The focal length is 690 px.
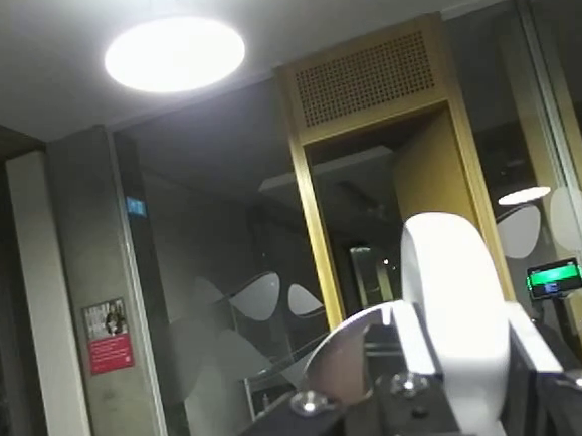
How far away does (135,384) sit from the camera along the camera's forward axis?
4350mm

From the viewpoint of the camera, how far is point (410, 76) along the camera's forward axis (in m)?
4.13

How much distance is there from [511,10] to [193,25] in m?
2.23

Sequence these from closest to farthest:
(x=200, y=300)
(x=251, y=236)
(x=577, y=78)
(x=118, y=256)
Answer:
1. (x=577, y=78)
2. (x=118, y=256)
3. (x=200, y=300)
4. (x=251, y=236)

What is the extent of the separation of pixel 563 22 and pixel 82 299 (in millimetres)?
3471

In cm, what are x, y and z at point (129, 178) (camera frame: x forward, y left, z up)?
(475.6, 109.0, 26.3)

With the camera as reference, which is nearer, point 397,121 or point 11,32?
point 11,32

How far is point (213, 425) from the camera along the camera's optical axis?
466.9 cm

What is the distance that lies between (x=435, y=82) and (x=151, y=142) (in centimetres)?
203.6

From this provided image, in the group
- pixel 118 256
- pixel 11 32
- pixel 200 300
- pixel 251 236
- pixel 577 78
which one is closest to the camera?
pixel 11 32

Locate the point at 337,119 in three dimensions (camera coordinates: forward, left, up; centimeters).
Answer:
(423.5, -28.7, 59.9)

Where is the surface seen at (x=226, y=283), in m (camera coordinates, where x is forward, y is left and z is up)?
(5.046, 0.466, -0.487)

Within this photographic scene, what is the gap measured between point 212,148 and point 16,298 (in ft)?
5.54

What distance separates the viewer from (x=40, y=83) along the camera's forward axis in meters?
3.94

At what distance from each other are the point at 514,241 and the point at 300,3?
177.9cm

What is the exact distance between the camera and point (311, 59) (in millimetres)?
4333

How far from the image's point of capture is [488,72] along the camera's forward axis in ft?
14.46

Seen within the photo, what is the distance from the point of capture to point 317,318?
164.96 inches

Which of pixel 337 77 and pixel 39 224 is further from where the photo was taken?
pixel 39 224

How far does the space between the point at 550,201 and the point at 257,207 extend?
2.36m

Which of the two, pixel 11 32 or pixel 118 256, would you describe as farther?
pixel 118 256

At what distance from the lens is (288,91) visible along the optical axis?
171.07 inches

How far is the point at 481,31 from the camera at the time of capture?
14.222 ft
